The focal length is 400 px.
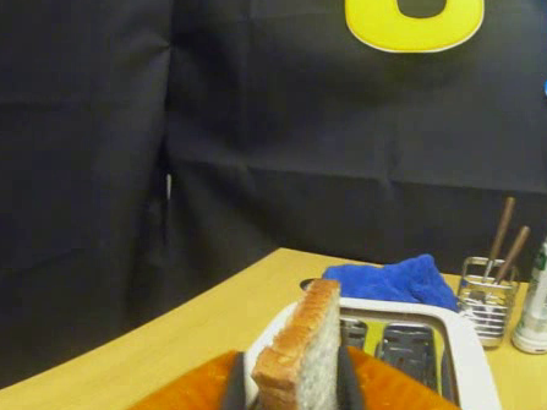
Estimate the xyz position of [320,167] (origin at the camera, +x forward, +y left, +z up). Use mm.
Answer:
(789, -92, 86)

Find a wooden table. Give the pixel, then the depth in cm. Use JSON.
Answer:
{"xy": [140, 364], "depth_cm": 39.6}

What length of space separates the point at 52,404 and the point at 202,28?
919 millimetres

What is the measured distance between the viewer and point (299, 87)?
0.785 meters

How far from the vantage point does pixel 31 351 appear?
0.704 m

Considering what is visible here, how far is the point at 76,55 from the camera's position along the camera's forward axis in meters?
0.721

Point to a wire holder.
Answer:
(486,305)

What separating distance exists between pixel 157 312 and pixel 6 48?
0.842 m

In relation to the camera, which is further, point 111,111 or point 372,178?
point 111,111

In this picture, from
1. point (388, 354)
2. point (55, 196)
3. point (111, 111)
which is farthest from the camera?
point (111, 111)

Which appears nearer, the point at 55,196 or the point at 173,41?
the point at 55,196

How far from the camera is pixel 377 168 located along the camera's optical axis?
730 millimetres

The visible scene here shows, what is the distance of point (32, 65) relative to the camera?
64.0 centimetres

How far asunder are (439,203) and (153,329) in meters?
0.530

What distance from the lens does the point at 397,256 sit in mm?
737

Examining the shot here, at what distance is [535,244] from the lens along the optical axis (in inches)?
23.29

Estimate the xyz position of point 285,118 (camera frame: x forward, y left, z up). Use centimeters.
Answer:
(81.0, -2.4, 20.6)

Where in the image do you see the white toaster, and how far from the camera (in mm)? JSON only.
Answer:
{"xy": [476, 376], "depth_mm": 153}

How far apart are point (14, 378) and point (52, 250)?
35.2 cm

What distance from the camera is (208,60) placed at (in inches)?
34.87

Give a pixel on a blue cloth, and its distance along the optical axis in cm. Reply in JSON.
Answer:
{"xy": [394, 279], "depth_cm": 48.8}
